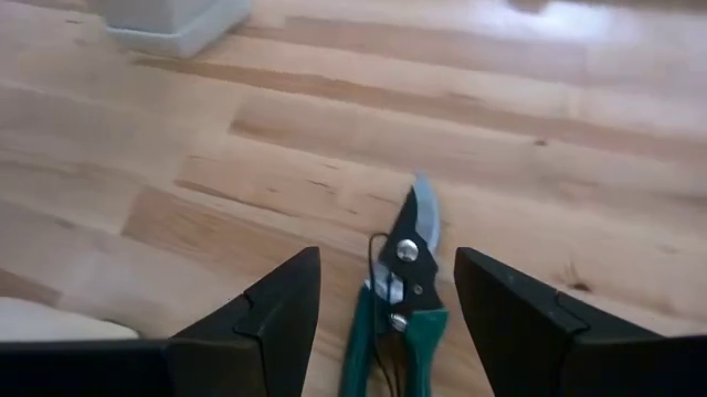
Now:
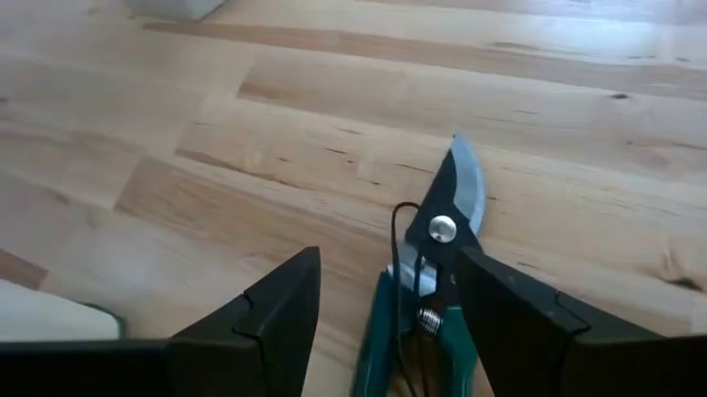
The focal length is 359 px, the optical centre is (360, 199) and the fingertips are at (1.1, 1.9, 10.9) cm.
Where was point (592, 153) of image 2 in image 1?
[519, 188]
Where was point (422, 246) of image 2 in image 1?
[392, 264]
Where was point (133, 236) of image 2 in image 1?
[140, 259]
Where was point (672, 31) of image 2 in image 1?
[578, 91]
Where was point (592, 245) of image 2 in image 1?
[517, 259]
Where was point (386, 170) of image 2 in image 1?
[360, 201]
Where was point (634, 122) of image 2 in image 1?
[550, 165]
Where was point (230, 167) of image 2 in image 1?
[226, 196]
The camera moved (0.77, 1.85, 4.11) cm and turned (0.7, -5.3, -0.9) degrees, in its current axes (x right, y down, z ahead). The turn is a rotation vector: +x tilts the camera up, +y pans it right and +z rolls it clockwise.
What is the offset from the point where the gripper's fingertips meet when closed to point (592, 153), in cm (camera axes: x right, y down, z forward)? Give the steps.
In image 1: (519, 188)
Lens distortion: small
With the camera's turn undone = (519, 188) rotated by (-0.7, 5.3, 0.9) degrees = (561, 195)
Parallax in y = 195 - 153 = 42 px
Pixels from centre = 195 - 199 = -4 px
Depth = (focal length · move down - pixels from centre · move ahead) / parallax = (359 · 1.85 - (-4) · 4.11) / 42 = (664.15 - (-16.44)) / 42 = 680.59 / 42 = 16.2 cm
Right of the camera = (x - centre x) · depth / focal length = (592 - 360) · 16.2 / 359 = 10.5 cm
Down from the camera = (y - centre y) · depth / focal length = (153 - 199) · 16.2 / 359 = -2.1 cm
From the fingertips = (right, down, depth) - fingertips = (10.5, -2.1, 16.2) - (1.1, 1.9, 10.9) = (9.4, -4.0, 5.3) cm
Would the fingertips close on that exact spot? no
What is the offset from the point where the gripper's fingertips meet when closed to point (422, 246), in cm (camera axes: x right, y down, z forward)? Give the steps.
In image 1: (392, 264)
Lens distortion: small
With the camera's turn undone = (392, 264) rotated by (-0.7, 5.3, 0.9) degrees = (425, 270)
Parallax in y = 270 - 246 = 24 px
Pixels from centre = 270 - 199 = 71 px
Depth = (focal length · move down - pixels from centre · move ahead) / parallax = (359 · 1.85 - 71 · 4.11) / 24 = (664.15 - 291.81) / 24 = 372.34 / 24 = 15.5 cm
Right of the camera = (x - centre x) · depth / focal length = (422 - 360) · 15.5 / 359 = 2.7 cm
Down from the camera = (y - centre y) · depth / focal length = (246 - 199) · 15.5 / 359 = 2.0 cm
From the fingertips = (right, down, depth) - fingertips = (2.7, 2.0, 15.5) - (1.1, 1.9, 10.9) = (1.6, 0.1, 4.6) cm
Would the fingertips close on that exact spot? no
